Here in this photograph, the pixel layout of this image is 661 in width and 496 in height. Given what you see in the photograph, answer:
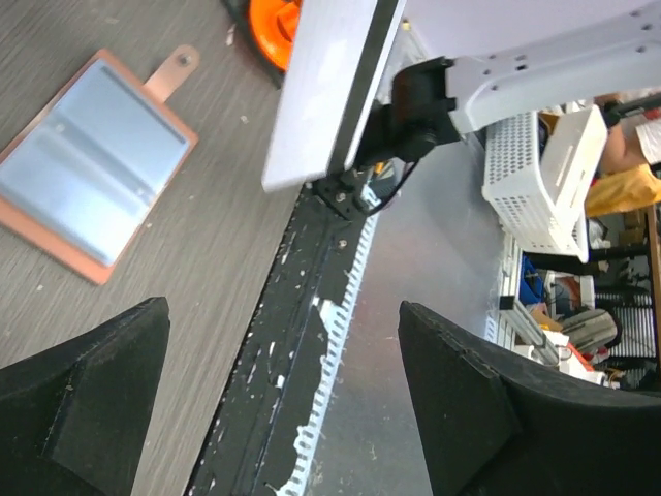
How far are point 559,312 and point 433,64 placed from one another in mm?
3603

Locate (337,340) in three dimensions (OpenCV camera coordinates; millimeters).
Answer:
(6, 104, 505)

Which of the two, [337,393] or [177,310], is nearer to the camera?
[177,310]

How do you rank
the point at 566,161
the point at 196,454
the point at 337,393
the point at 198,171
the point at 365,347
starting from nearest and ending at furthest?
the point at 196,454 < the point at 198,171 < the point at 337,393 < the point at 365,347 < the point at 566,161

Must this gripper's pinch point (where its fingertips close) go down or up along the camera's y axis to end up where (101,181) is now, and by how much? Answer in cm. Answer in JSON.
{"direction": "up", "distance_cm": 6.8}

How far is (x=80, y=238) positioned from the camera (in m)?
0.302

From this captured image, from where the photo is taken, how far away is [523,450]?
7.3 centimetres

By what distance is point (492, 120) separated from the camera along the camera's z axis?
17.89 inches

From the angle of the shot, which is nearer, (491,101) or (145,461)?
(145,461)

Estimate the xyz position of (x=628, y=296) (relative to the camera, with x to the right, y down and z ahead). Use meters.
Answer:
(2.234, 0.362, 3.560)

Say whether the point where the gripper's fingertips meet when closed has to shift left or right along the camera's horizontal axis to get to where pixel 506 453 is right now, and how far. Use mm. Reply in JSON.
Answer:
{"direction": "right", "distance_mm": 47}

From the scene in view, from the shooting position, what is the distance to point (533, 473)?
7.0cm

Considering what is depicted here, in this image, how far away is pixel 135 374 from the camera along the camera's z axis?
0.111 metres

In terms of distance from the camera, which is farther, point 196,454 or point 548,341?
point 548,341

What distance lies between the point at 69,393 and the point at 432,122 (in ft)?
1.451

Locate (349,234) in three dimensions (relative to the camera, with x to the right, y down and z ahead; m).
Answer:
(0.022, -0.017, 0.550)

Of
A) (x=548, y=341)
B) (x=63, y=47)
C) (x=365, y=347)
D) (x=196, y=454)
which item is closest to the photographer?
(x=63, y=47)

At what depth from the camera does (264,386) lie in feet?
1.378

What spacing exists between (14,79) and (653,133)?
5.496ft

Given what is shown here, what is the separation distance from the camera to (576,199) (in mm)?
904

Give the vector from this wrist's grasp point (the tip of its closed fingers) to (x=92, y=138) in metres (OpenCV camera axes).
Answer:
(-0.160, -0.100, 0.167)

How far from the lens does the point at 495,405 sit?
0.082 m

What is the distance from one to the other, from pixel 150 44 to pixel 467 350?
39.2 centimetres

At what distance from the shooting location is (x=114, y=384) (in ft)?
0.320

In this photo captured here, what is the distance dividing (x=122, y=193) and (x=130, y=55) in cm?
12.6

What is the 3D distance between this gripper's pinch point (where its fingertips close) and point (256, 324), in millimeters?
286
